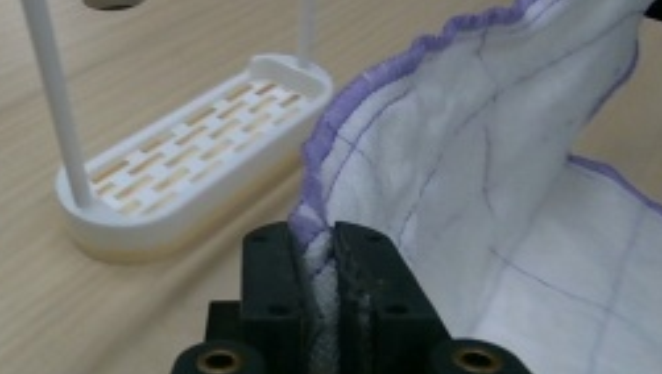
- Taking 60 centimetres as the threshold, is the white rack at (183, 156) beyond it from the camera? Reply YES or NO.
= NO
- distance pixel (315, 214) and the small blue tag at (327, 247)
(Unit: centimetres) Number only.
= can't see any small blue tag
